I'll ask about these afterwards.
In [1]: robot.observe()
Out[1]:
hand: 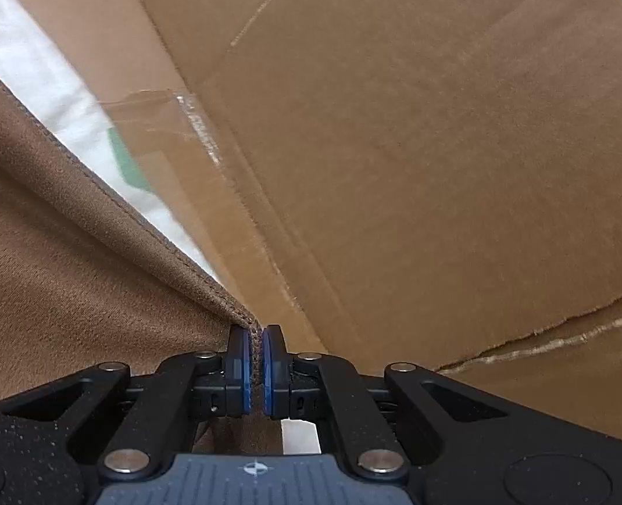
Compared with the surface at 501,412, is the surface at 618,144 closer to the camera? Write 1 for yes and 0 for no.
0
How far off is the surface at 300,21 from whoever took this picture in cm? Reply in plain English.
In camera coordinates, the surface at 300,21 has a depth of 17.6 cm.
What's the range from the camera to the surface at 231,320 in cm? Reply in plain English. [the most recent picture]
The surface at 231,320 has a depth from the camera of 13.9 cm.
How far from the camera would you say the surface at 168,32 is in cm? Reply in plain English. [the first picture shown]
Looking through the camera, the surface at 168,32 is about 22.8 cm away.
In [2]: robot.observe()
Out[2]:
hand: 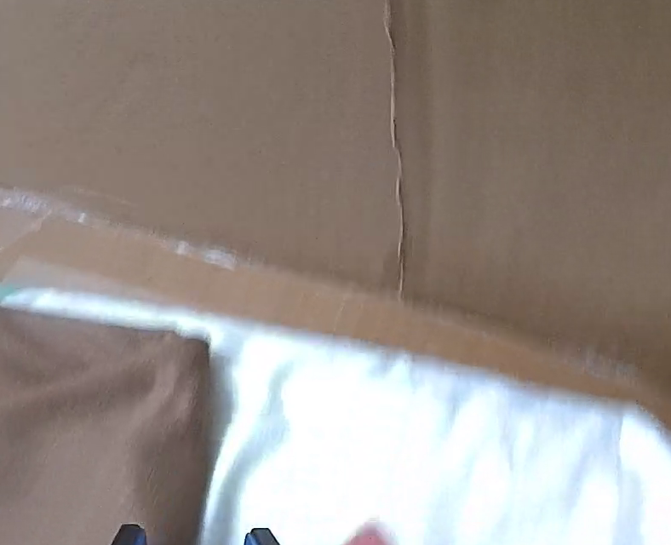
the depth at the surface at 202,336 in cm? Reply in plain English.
Measured from the camera, the surface at 202,336 is 21.8 cm away.
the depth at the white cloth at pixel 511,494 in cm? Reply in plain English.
The white cloth at pixel 511,494 lies at roughly 18.6 cm from the camera.
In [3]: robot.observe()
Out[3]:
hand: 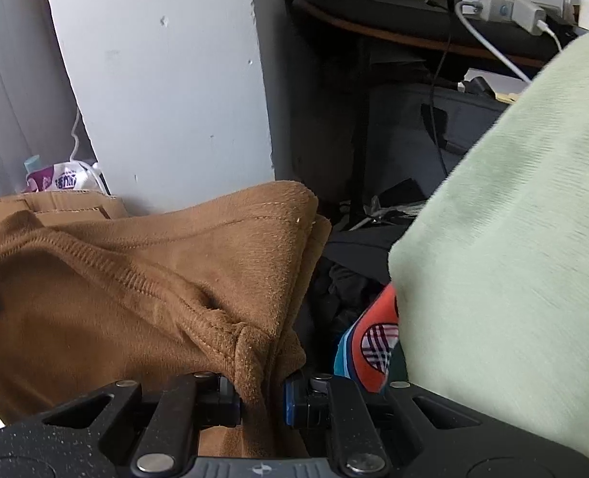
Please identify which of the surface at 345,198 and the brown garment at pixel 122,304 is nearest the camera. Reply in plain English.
Of the surface at 345,198 and the brown garment at pixel 122,304, nearest the camera position is the brown garment at pixel 122,304.
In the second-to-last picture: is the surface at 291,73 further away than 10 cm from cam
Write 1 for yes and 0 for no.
1
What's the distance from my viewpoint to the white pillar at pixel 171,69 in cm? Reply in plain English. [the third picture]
Relative to the camera, the white pillar at pixel 171,69 sits at a depth of 36.0 cm.
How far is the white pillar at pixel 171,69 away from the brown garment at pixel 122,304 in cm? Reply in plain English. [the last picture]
The white pillar at pixel 171,69 and the brown garment at pixel 122,304 sit about 32.7 cm from each other.
